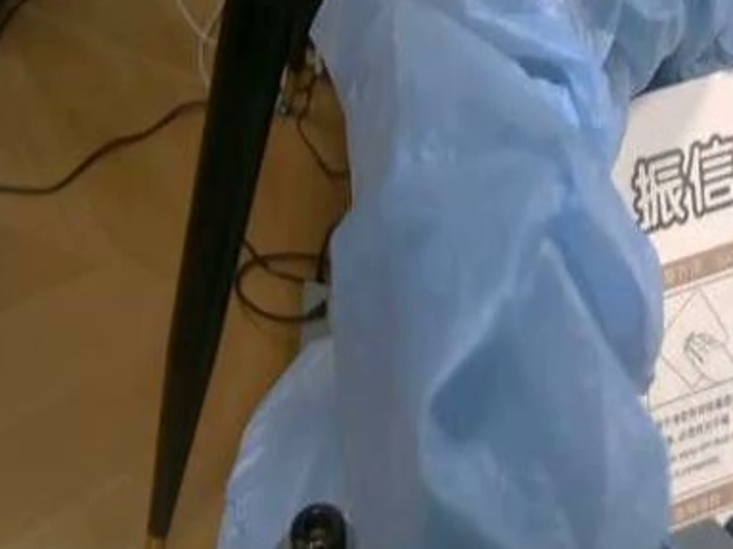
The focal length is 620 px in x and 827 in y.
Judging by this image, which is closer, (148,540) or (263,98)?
(263,98)

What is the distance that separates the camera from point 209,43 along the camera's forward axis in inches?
55.39

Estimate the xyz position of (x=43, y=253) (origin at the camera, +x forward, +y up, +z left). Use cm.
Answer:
(107.4, 2.1, 51.0)

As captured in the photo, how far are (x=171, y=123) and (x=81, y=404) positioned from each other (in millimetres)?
477

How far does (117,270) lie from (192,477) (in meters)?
0.307

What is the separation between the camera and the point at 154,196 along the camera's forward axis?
118.1 centimetres

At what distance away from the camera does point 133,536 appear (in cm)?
89.0

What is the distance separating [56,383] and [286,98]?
627mm

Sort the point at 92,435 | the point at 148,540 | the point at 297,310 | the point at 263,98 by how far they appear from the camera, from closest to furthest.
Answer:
the point at 263,98
the point at 148,540
the point at 92,435
the point at 297,310

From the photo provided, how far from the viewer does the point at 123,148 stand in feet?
3.998

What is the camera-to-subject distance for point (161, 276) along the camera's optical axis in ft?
3.628

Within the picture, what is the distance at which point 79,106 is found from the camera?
1240mm

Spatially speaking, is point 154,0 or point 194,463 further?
point 154,0

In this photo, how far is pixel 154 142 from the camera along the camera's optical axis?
1.244 metres

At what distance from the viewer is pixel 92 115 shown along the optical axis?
1.237m

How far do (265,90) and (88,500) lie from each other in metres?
0.628

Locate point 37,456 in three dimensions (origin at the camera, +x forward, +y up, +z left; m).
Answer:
(0.916, -0.192, 0.453)

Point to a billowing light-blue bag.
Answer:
[506,362]
